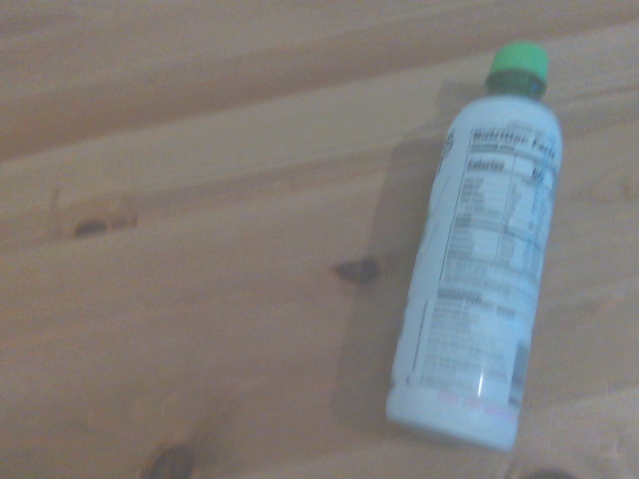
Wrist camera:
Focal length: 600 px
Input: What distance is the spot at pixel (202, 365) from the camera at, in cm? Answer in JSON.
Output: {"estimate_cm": 33.0}
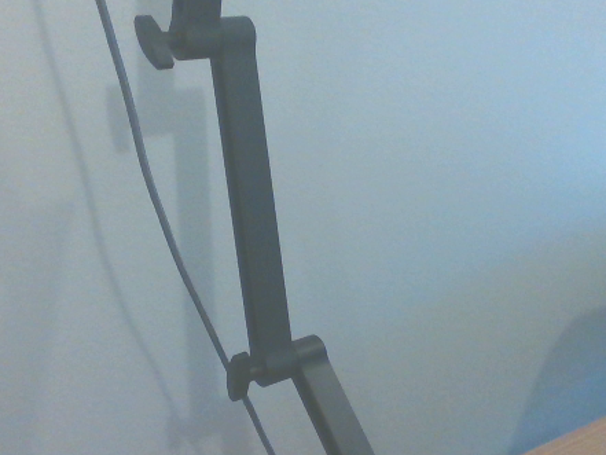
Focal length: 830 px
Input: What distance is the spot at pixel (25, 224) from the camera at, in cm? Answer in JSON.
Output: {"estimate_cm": 62.2}
